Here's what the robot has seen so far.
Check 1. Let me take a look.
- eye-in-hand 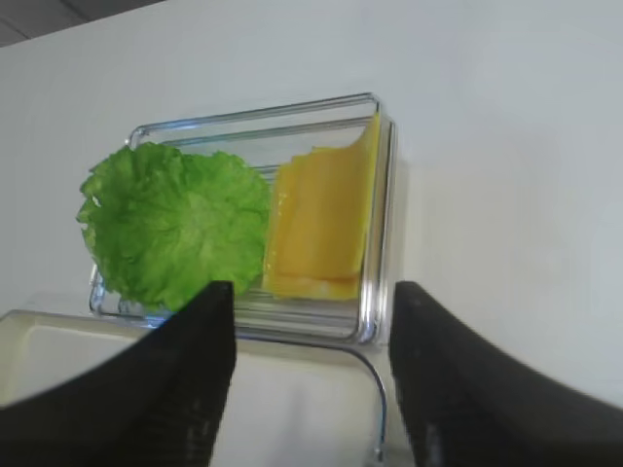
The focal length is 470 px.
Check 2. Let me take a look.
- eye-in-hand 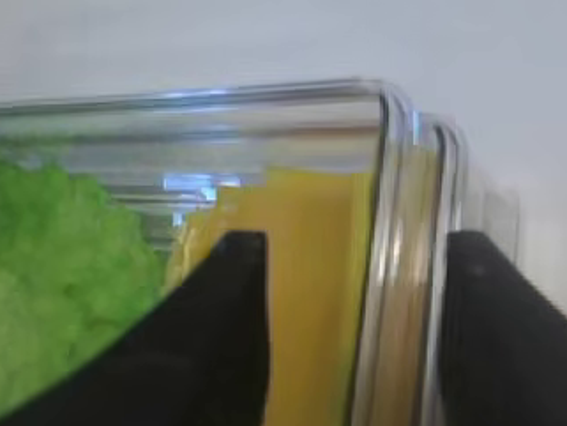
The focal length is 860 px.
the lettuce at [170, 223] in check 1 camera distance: 0.342 m
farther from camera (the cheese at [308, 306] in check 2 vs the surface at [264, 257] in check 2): the cheese at [308, 306] in check 2
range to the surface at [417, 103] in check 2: 0.239 m
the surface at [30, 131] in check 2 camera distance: 0.254 m
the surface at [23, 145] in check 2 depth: 0.263 m
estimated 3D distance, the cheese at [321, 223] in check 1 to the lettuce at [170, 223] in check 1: 0.121 m
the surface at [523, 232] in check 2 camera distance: 0.213 m
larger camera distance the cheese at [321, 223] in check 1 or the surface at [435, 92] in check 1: the surface at [435, 92] in check 1
